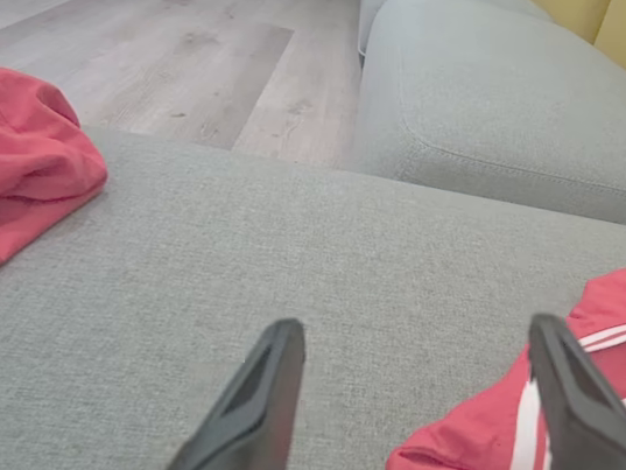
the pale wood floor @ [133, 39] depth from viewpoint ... 1897 millimeters
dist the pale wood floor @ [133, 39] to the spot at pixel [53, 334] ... 1814 millimeters
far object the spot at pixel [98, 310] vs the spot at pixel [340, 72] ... The spot at pixel [340, 72]
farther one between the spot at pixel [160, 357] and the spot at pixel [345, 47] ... The spot at pixel [345, 47]
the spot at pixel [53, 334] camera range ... 251 millimeters
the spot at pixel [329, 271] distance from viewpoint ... 310 millimeters
